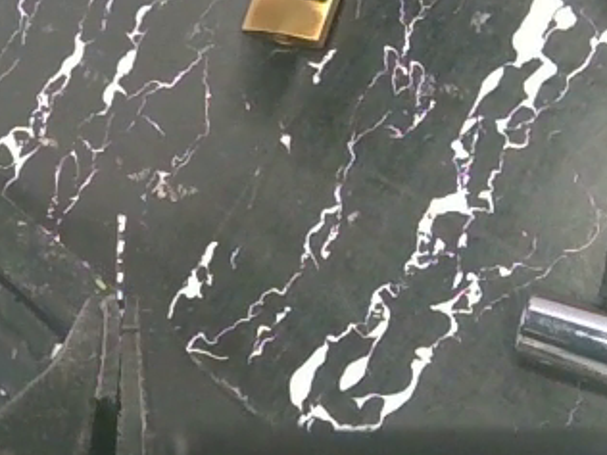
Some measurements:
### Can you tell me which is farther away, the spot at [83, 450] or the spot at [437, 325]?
the spot at [437, 325]

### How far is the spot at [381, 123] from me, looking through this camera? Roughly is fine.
around 34 cm

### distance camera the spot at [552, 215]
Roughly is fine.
around 31 cm

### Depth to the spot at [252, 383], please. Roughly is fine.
around 34 cm

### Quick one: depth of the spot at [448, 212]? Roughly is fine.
around 32 cm

